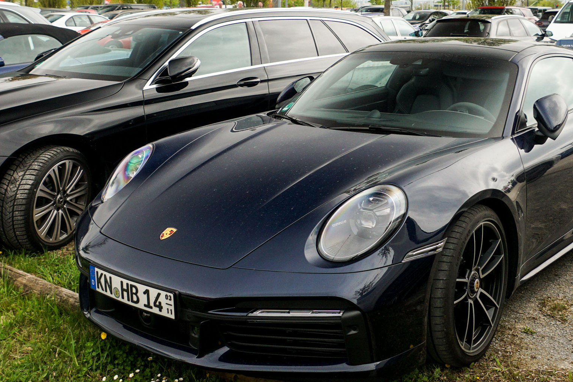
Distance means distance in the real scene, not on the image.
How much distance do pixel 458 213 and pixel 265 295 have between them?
86cm

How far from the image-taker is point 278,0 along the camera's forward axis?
3641cm

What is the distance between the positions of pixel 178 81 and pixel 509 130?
8.66 feet

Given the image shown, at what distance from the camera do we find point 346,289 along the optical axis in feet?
8.16

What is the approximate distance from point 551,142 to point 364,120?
961mm

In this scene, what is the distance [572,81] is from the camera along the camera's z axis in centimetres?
409

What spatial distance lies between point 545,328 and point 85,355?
213 centimetres

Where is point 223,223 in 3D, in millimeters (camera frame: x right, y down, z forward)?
(-249, 130, 2846)

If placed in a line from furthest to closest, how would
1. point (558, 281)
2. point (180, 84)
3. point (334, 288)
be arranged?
1. point (180, 84)
2. point (558, 281)
3. point (334, 288)

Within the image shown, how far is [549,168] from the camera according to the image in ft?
11.4

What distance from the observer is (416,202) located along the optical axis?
2.75 metres

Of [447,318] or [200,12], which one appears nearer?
[447,318]

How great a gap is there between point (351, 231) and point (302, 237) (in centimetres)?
19

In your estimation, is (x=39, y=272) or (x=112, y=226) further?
(x=39, y=272)

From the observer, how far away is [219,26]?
5553 mm

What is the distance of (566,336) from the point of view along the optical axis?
3299 mm

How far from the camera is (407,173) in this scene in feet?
9.49

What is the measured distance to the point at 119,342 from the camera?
10.7ft

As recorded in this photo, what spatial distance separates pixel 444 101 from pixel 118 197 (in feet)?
5.50

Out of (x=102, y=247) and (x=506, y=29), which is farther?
(x=506, y=29)

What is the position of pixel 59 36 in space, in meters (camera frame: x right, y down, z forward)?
(-2.32, -1.59, 7.34)

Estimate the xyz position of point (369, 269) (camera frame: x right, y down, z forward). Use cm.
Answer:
(30, 28, 254)

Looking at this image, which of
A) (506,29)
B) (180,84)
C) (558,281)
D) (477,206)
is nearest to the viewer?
(477,206)
